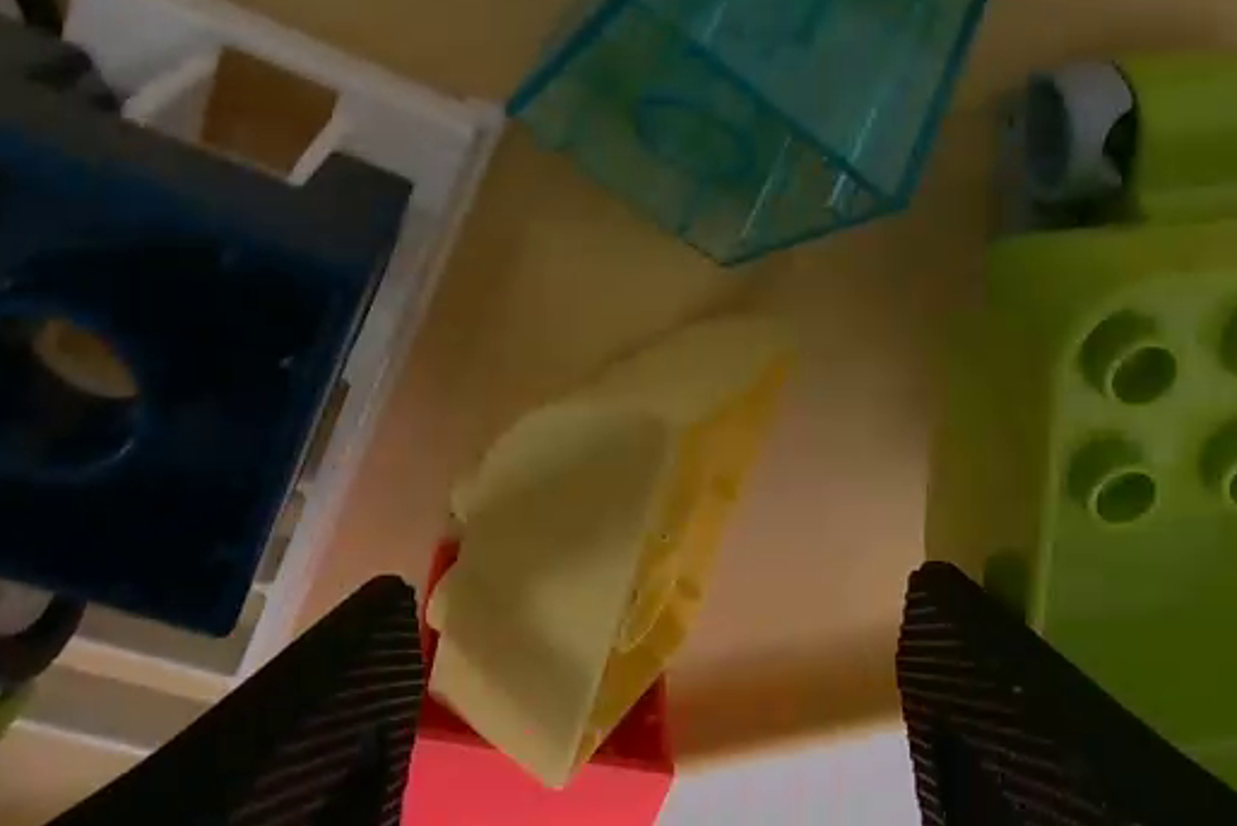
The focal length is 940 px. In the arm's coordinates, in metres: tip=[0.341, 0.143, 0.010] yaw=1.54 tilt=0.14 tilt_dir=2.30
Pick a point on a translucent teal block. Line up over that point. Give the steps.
Translucent teal block: at (761, 32)
Spot straight below the gripper: (658, 577)
Gap right in the image ~ 0.010 m
Gap up in the image ~ 0.056 m
Image right, in the arm's axes = (cos(yaw), sin(yaw)) = (cos(1.54), sin(1.54)) = (0.031, 1.000)
Image up, in the arm's axes = (-sin(yaw), cos(yaw)) = (-1.000, 0.031)
Move = gap right * image right + gap up * image up = 0.010 * (0.031, 1.000) + 0.056 * (-1.000, 0.031) = (-0.056, 0.012) m
Target = tip + move = (0.341, 0.143) + (-0.056, 0.012) = (0.285, 0.155) m
Length of the move = sqrt((-0.056)**2 + 0.012**2) = 0.057 m
Lined up already (within 0.02 m)? 0.057 >= 0.02, so no
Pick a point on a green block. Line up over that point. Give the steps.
Green block: at (1218, 492)
Spot straight below the gripper: (658, 577)
Gap right in the image ~ 0.056 m
Gap up in the image ~ 0.013 m
Image right, in the arm's axes = (cos(yaw), sin(yaw)) = (cos(1.54), sin(1.54)) = (0.031, 1.000)
Image up, in the arm's axes = (-sin(yaw), cos(yaw)) = (-1.000, 0.031)
Move = gap right * image right + gap up * image up = 0.056 * (0.031, 1.000) + 0.013 * (-1.000, 0.031) = (-0.011, 0.056) m
Target = tip + move = (0.341, 0.143) + (-0.011, 0.056) = (0.330, 0.199) m
Length of the move = sqrt((-0.011)**2 + 0.056**2) = 0.057 m
Lined up already (within 0.02 m)? 0.057 >= 0.02, so no
